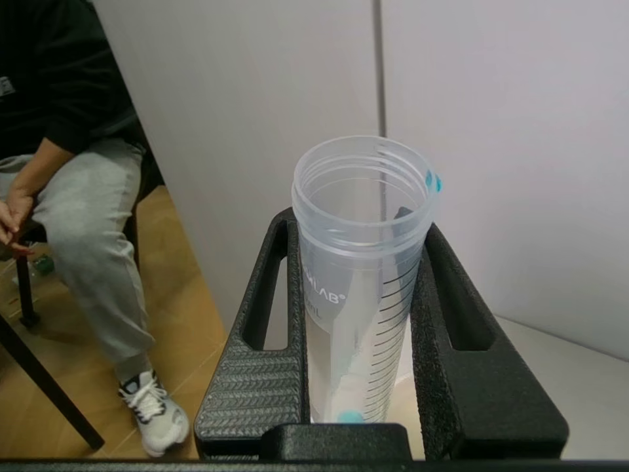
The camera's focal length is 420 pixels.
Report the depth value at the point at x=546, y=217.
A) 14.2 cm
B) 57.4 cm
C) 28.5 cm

C)

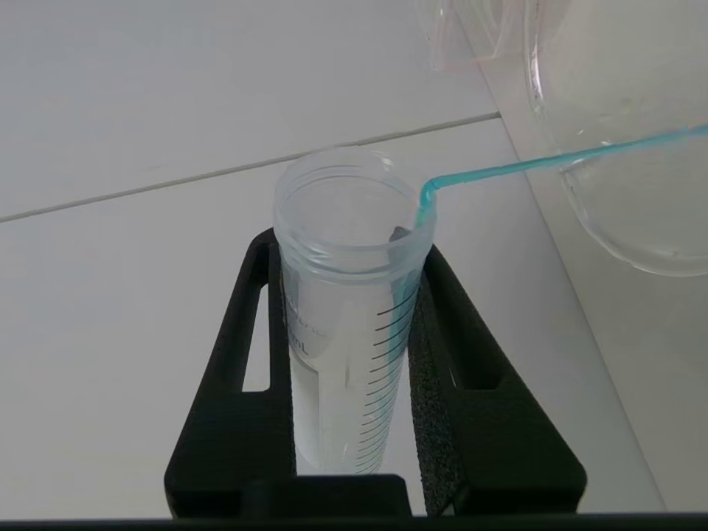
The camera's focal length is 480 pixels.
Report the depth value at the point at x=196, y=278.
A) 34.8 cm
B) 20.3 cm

A)

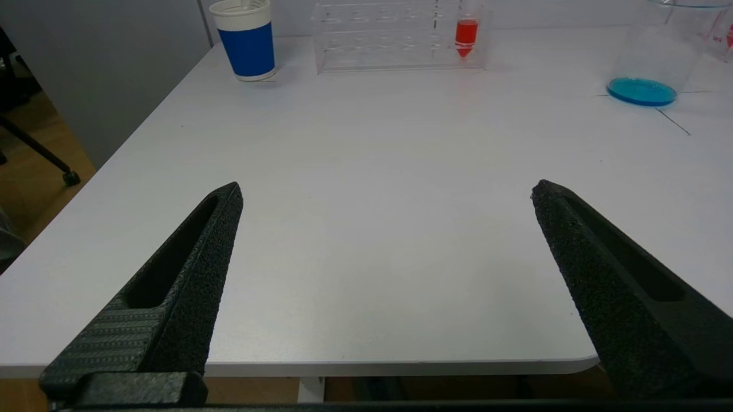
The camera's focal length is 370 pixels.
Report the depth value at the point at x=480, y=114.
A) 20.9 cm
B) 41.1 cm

B)

